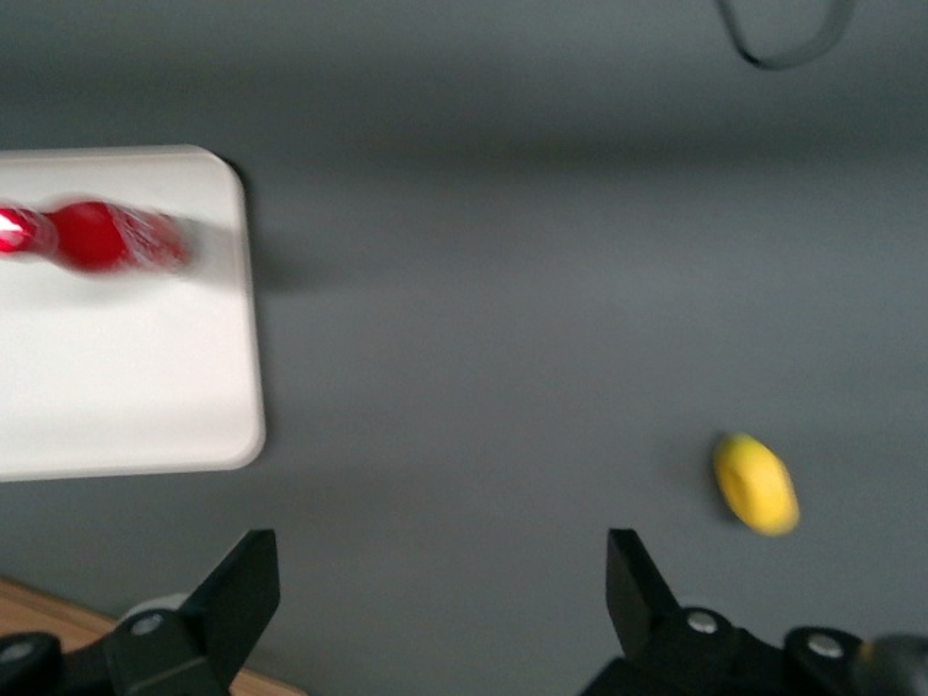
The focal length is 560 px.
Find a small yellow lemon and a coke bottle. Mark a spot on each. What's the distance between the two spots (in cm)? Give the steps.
Small yellow lemon: at (754, 485), depth ≈ 45.5 cm
Coke bottle: at (94, 235), depth ≈ 33.8 cm
Gap across the image ≈ 49.7 cm
Depth gap = 45.5 − 33.8 = 11.7 cm
Distance = √(gap across the image² + depth gap²) = √(49.7² + 11.7²) = 51.1 cm
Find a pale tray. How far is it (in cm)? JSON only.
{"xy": [129, 390], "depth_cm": 46.4}
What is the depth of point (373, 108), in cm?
45.1
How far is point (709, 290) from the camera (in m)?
0.482
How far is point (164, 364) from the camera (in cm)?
46.3
